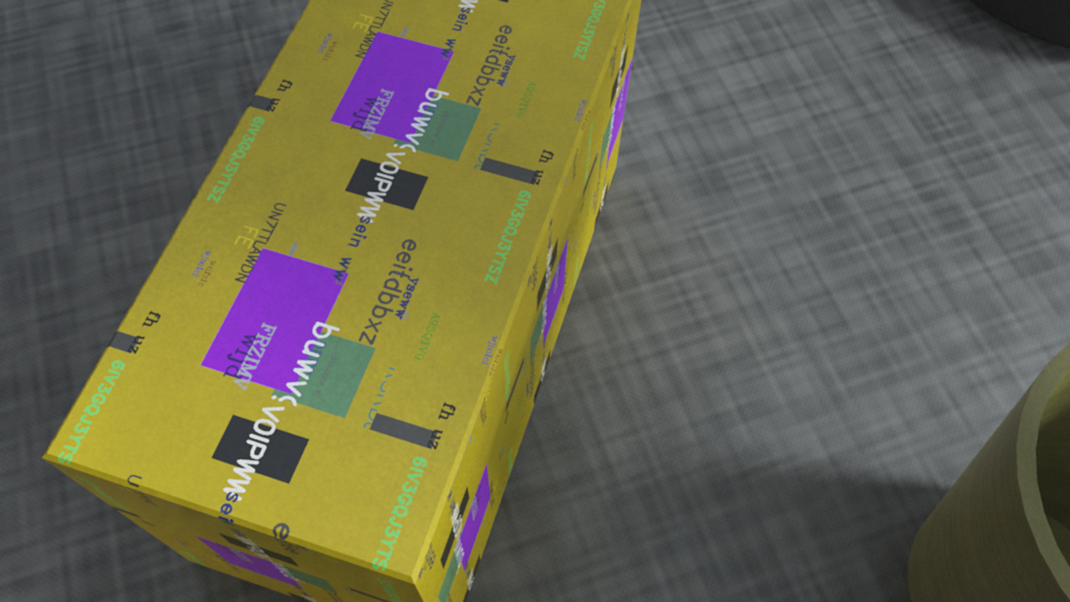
Check the photo: how much farther is the surface at column 725, row 409 than the surface at column 519, row 313? Round it. Tell me briefly.
Around 7 cm, I think.
depth from camera for the surface at column 219, row 211
Round it. Answer in a sentence.
The camera is 17 cm from the surface at column 219, row 211.
If you stretched a string from the surface at column 265, row 340 straight to the surface at column 530, row 546, how long would it be? Round it. Tell me briefly.
Somewhere around 9 cm.
Say whether the surface at column 265, row 340 is located less than 30 cm from the camera that shot this. True or false?
true
From this vantage point, how far off is the surface at column 510, row 22? Round it. Tell me briefly.
Close to 19 cm.
How much further from the lens than the surface at column 242, row 359 is the surface at column 530, row 546? Round it. Tell me briefly.
About 6 cm further away.
If you stretched a string from the surface at column 510, row 22 straight to the surface at column 519, row 313, how long would it be? Round it. Tell me briefly.
Looks like 6 cm.
